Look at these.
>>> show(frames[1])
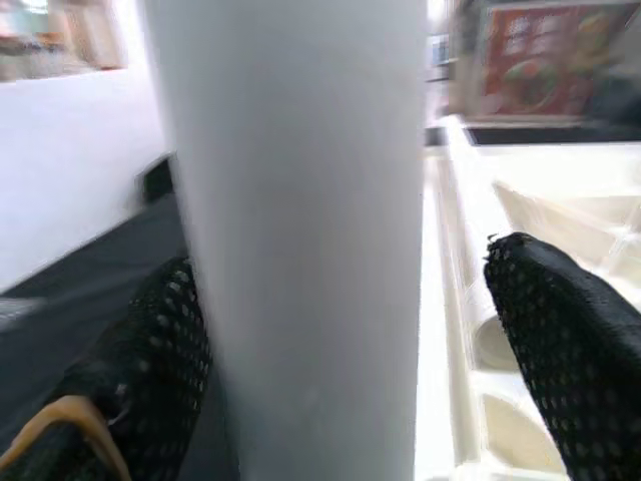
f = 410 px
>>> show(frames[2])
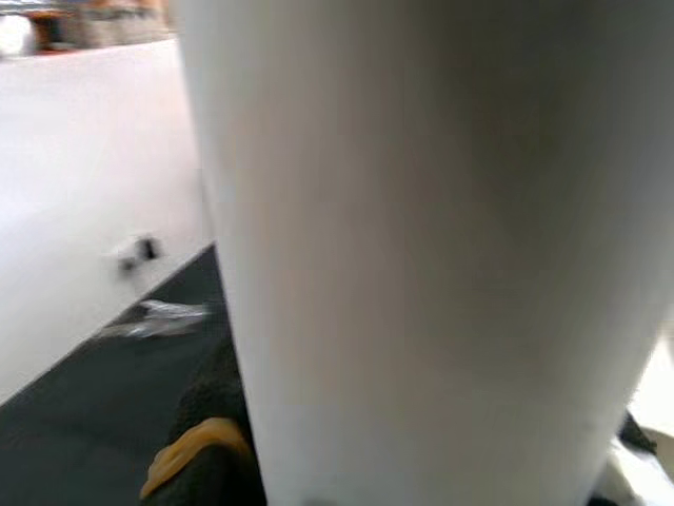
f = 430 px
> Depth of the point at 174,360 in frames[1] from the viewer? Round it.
3 in
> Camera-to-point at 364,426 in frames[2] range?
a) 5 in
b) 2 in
b) 2 in
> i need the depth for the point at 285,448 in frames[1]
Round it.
3 in
